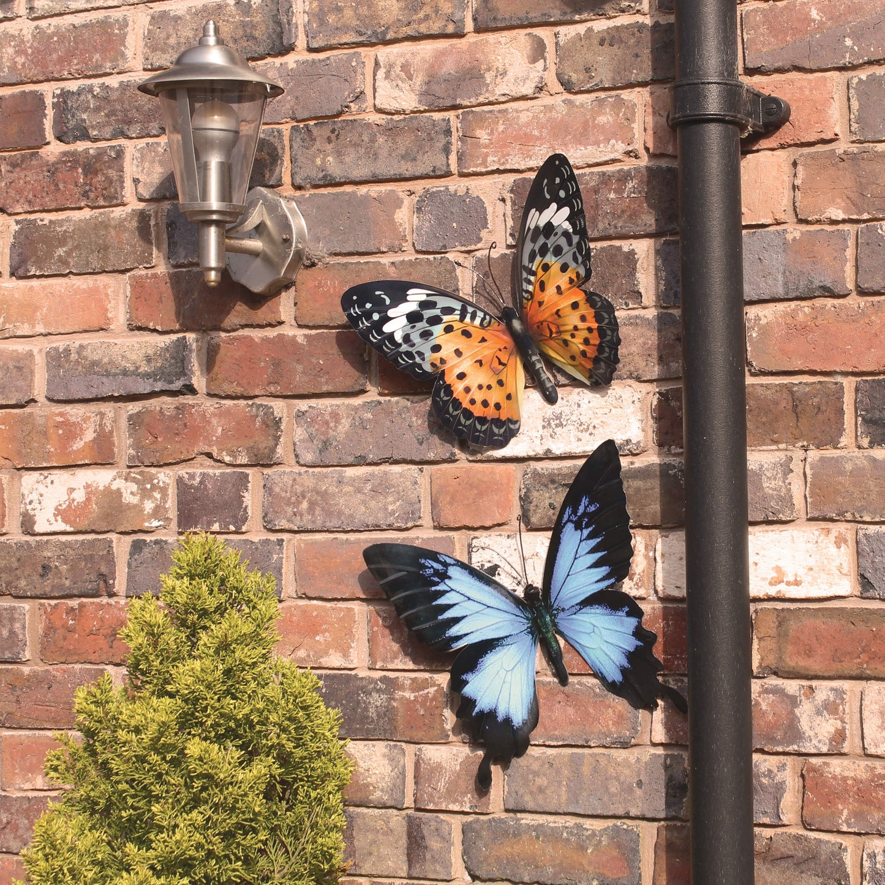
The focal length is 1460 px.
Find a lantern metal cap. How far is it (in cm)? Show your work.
Location: (209, 68)
Opposite edges: (138, 84), (278, 84)
Span in the image = 278 − 138 = 140 px
Real span ≈ 14.9 cm
Distance = focal length × real span ÷ span in the image = 1460 × 14.9 ÷ 140 = 155.4 cm
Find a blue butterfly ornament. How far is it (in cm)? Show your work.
Location: (533, 615)
Opposite edges: (435, 650), (631, 557)
Span in the image = √((631 − 435)² + (650 − 557)²) = 217 px
Real span ≈ 24.2 cm
Distance = focal length × real span ÷ span in the image = 1460 × 24.2 ÷ 217 = 162.8 cm
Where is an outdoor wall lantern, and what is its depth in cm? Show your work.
Location: (226, 165)
Opposite edges: (194, 46), (263, 293)
Span in the image = √((263 − 194)² + (293 − 46)²) = 256 px
Real span ≈ 28.0 cm
Distance = focal length × real span ÷ span in the image = 1460 × 28.0 ÷ 256 = 159.7 cm
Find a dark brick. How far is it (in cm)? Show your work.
Location: (369, 433)
Opposite edges: (294, 432), (454, 439)
Span in the image = √((454 − 294)² + (439 − 432)²) = 160 px
Real span ≈ 18.5 cm
Distance = focal length × real span ÷ span in the image = 1460 × 18.5 ÷ 160 = 168.8 cm
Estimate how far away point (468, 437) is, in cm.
164.6
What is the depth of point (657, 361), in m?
1.629
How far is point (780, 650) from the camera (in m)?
1.583
